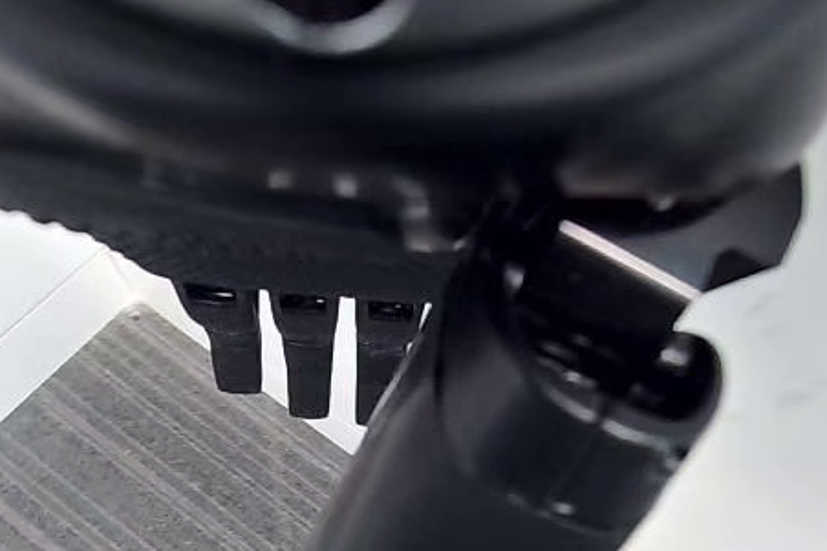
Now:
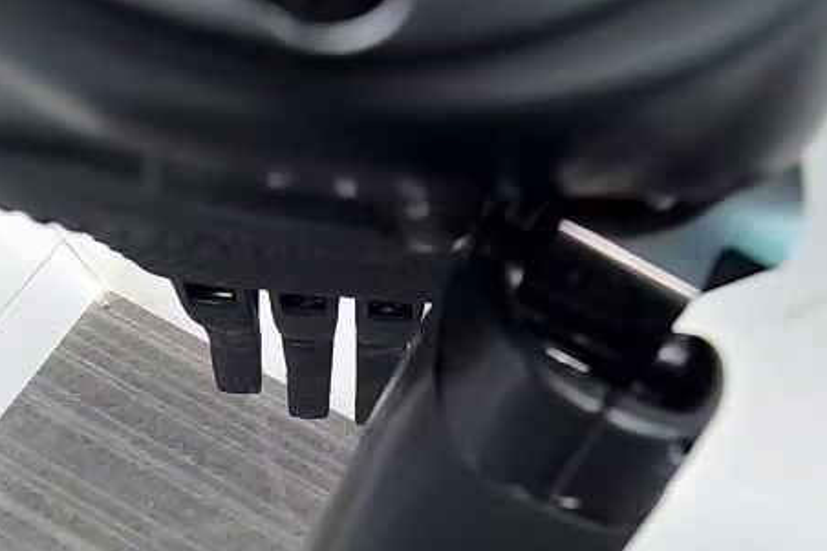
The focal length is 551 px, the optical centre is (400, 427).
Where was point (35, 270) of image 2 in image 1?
[69, 273]
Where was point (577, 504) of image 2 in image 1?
on the gripper
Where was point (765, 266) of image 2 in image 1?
on the gripper
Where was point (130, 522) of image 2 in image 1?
[126, 545]
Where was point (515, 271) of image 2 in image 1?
on the gripper
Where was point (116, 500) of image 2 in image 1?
[114, 519]
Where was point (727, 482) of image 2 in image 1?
out of view
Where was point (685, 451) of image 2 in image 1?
on the gripper
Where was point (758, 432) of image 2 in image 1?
out of view
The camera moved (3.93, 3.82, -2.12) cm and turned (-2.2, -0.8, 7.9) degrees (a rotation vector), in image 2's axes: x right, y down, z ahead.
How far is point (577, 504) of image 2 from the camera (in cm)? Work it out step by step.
In image 1: it moves with the camera, so can't triangulate
Estimated depth ~ 5.4 cm
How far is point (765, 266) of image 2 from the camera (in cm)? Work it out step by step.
In image 1: it moves with the camera, so can't triangulate
Estimated depth ~ 5.6 cm
